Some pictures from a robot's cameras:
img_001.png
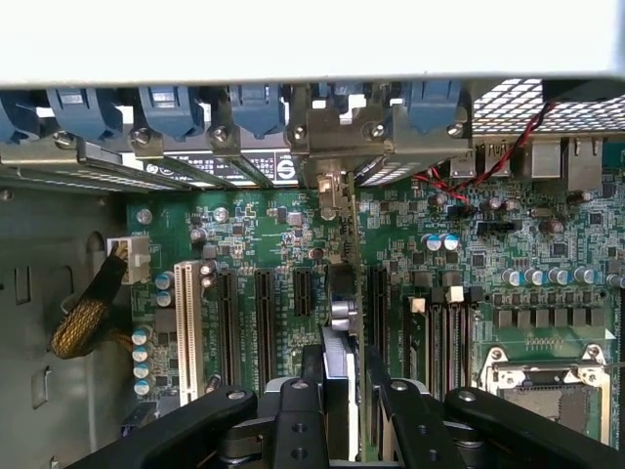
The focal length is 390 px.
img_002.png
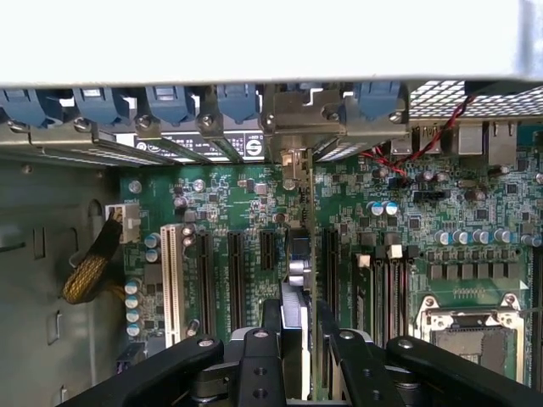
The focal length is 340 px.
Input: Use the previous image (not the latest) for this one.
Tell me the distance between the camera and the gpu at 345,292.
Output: 147 millimeters
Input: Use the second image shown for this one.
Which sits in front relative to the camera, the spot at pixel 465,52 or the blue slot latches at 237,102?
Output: the spot at pixel 465,52
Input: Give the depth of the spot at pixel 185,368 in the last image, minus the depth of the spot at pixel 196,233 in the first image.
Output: -112 millimeters
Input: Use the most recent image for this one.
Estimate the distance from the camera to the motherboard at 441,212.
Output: 221 millimeters
